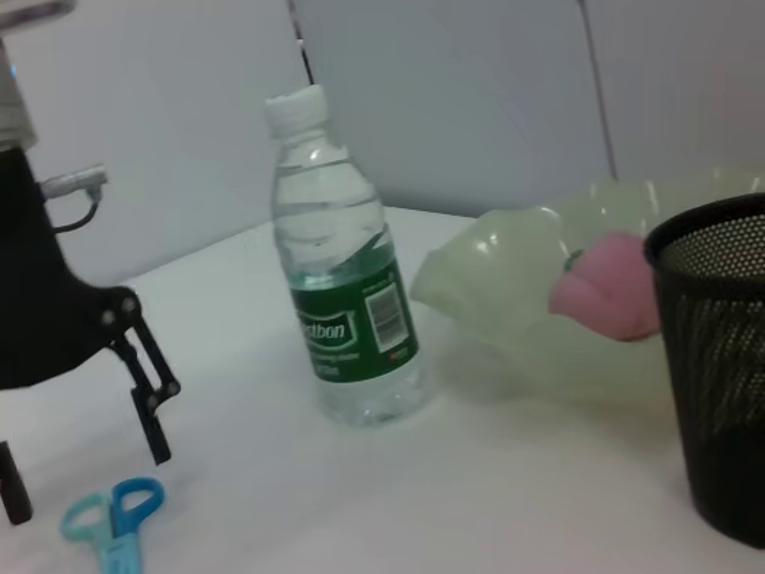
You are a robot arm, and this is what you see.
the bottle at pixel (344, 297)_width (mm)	58
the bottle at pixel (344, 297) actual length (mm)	176
